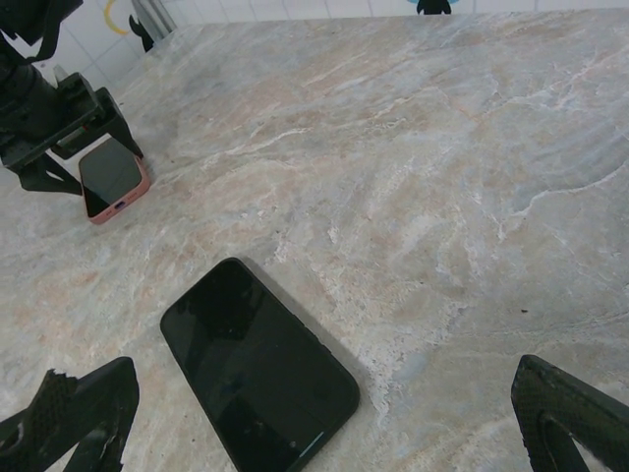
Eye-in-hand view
Up or down in the image to point at the phone case at (341,422)? Return JSON. Answer: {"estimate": "down"}
If we only count the gripper's forward direction, how far is the phone case at (341,422) from the fingertips? [centimeters] Return JSON. Answer: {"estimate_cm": 6.3}
After a 70 centimetres push forward along its pointing axis, is the end effector still shy of the pink case at (144,182)? Return JSON. Answer: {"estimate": false}
Give the lateral move that would center the gripper on the pink case at (144,182). [centimeters] Return JSON. Use signs: + is right. Answer: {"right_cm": -18.9}
Lateral shift needed to align the end effector with the phone case at (341,422)? [centimeters] Return JSON. Count right as positive. Answer: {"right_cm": 0.9}
